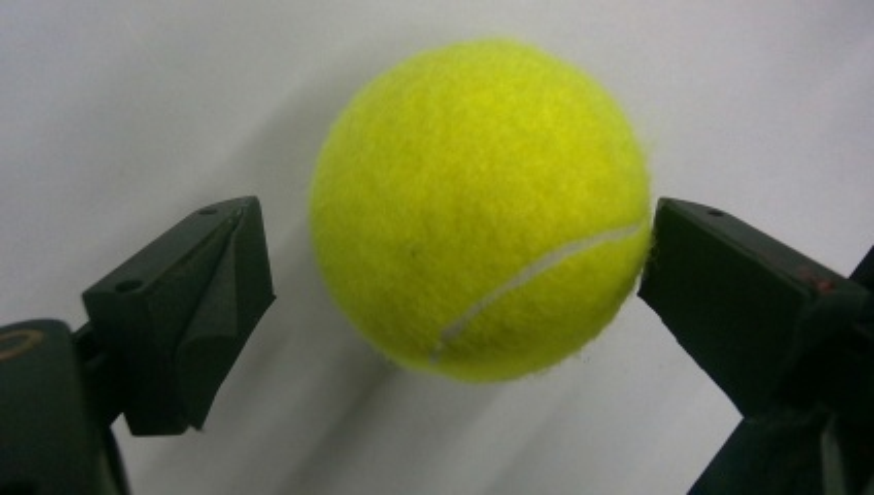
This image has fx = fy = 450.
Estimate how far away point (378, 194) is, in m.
0.067
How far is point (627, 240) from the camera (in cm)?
6.5
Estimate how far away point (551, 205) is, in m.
0.063
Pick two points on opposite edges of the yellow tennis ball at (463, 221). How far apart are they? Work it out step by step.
Real size: about 5.5 cm
Opposite edges: (332, 293), (632, 129)
Size in the image = sqrt((632 - 332)^2 + (293 - 129)^2) = 342 px
